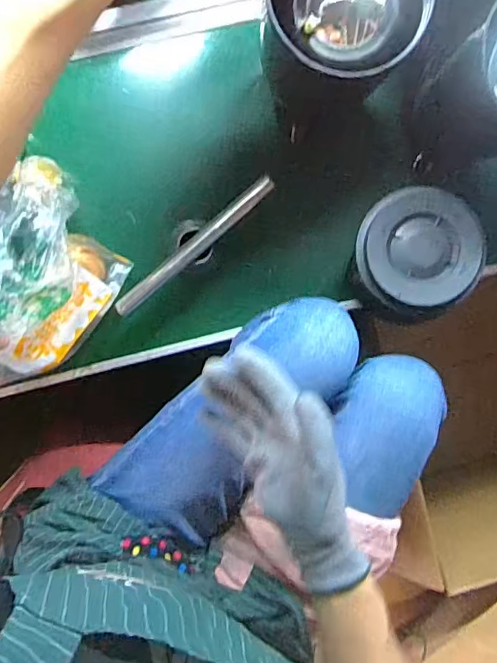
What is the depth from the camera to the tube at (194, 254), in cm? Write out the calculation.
Opposite edges: (117, 314), (272, 180)
Actual span parallel to the image plane ≈ 20.9 cm
Span in pixels = √((272 − 117)² + (314 − 180)²) = 205 px
Focal length ≈ 520 px
Distance = focal length × actual span ÷ span in pixels = 520 × 20.9 ÷ 205 = 53.0 cm
